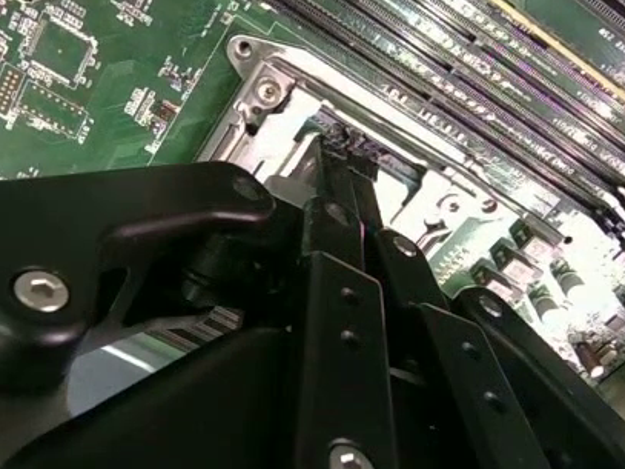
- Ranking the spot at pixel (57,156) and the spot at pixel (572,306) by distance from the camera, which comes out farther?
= spot at pixel (572,306)
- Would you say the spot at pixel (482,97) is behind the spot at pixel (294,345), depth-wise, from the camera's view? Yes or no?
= yes
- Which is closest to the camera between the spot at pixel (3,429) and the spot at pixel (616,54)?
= spot at pixel (3,429)
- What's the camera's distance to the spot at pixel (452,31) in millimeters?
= 170
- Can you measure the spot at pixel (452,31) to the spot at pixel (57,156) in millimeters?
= 128
